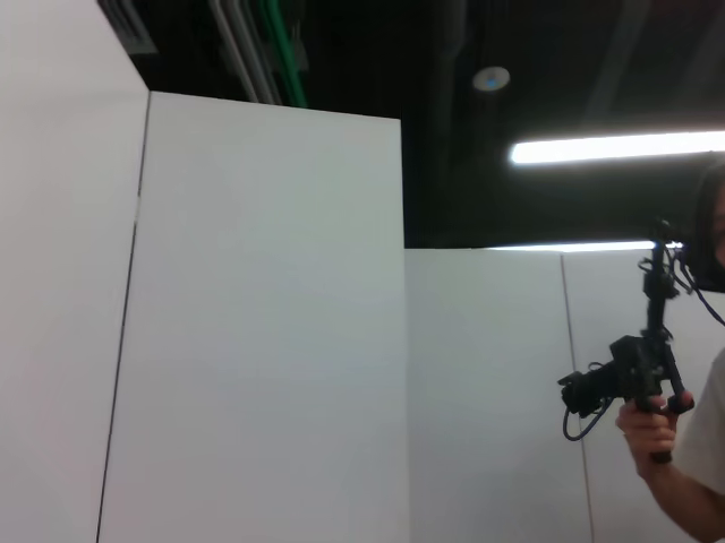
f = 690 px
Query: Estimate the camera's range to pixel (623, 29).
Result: 13 feet.
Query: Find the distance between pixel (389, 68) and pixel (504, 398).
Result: 9 feet.
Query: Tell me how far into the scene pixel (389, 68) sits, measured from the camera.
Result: 13 feet.
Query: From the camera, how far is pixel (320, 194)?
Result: 3 feet.
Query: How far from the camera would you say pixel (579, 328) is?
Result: 5 feet.
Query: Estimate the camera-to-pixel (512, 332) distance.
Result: 5 feet.
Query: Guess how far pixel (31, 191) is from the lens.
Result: 2 feet.
